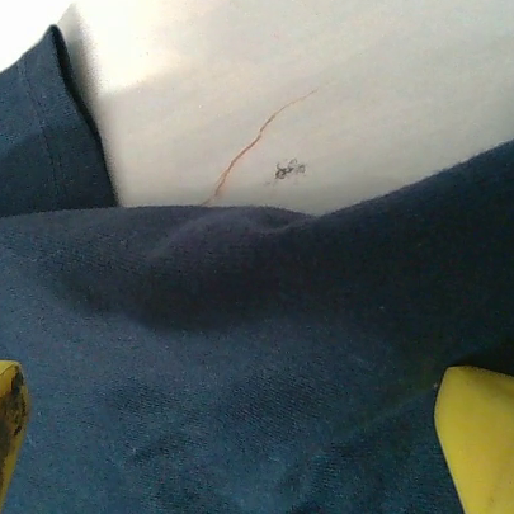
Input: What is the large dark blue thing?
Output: It is a piece of soft cloth, possibly a garment.
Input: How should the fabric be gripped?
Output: Pinch an edge or fold gently.
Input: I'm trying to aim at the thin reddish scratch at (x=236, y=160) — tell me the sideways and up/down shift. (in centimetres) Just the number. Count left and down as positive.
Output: 0.0, -3.1
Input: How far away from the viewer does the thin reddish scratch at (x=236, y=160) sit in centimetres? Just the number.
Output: 11.5
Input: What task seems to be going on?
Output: The gripper seems to be handling or folding a piece of fabric on a pale surface.
